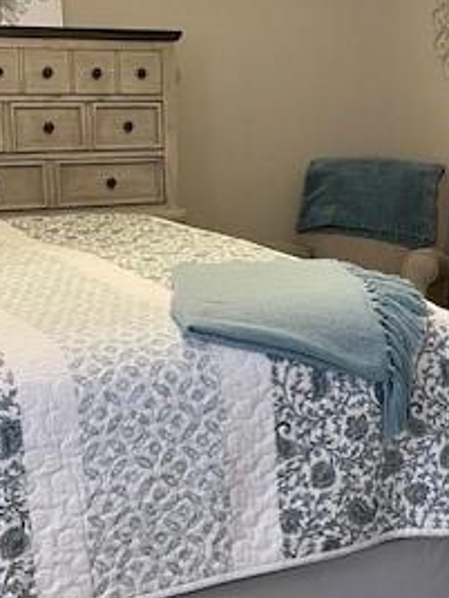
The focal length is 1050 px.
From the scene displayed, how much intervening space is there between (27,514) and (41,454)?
0.09 meters

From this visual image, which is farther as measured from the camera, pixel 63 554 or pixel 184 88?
pixel 184 88

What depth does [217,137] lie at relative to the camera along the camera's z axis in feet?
15.8

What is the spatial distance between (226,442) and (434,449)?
404mm

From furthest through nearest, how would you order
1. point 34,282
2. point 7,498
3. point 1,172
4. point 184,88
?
1. point 184,88
2. point 1,172
3. point 34,282
4. point 7,498

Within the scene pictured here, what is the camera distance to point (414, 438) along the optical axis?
1.87m

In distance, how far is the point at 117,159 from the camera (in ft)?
13.5

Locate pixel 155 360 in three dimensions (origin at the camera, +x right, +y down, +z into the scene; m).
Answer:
(-0.11, 0.10, 1.72)

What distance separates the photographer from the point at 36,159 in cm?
401

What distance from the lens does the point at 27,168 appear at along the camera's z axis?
4.00 metres

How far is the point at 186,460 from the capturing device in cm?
172

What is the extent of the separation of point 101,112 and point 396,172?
1.35m

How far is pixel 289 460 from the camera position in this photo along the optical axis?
179 cm

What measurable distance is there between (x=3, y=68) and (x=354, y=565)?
8.63 ft

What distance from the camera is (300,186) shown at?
5044 millimetres

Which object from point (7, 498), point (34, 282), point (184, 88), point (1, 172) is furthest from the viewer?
point (184, 88)

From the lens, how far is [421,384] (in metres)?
1.86

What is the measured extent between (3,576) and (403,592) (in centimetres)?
76

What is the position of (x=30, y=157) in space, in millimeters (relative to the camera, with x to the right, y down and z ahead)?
(-718, -529, 3994)

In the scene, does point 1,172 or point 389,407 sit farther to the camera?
point 1,172

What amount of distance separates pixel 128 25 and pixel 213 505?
322cm

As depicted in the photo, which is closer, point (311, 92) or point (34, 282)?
point (34, 282)

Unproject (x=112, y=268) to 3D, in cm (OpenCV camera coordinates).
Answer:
(-24, -7, 234)
